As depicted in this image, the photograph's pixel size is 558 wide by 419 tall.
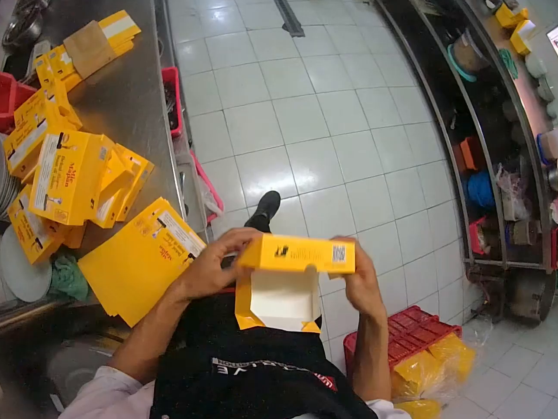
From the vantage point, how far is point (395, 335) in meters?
1.265

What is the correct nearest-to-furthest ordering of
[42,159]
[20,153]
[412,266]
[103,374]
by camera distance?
[103,374] < [42,159] < [20,153] < [412,266]

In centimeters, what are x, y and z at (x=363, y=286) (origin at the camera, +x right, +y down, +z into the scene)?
(13.5, 12.0, 39.4)

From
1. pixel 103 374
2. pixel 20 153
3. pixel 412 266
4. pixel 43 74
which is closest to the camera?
pixel 103 374

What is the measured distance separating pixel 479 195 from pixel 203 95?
6.505 ft

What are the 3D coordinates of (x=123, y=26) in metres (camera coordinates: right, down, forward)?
(-0.444, -0.557, 0.555)

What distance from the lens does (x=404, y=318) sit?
4.902 ft

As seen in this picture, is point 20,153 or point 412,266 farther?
point 412,266

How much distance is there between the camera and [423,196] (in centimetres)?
163.6

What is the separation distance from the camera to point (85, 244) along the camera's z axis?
1.789ft

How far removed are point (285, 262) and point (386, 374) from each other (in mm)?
295

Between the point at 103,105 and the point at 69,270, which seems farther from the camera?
the point at 103,105

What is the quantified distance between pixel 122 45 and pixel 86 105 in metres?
0.219

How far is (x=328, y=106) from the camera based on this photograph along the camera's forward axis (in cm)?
156.2

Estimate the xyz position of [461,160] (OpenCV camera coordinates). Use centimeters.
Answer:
(132.2, -33.8, 155.1)

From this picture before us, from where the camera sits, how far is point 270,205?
1424 millimetres

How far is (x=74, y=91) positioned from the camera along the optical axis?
60.4 cm

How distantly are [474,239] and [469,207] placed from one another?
0.771 ft

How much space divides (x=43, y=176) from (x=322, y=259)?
0.477m

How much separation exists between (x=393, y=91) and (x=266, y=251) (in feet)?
5.833

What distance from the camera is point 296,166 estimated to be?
1509 mm

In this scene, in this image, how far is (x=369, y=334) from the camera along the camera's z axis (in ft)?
1.320

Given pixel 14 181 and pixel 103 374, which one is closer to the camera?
pixel 103 374
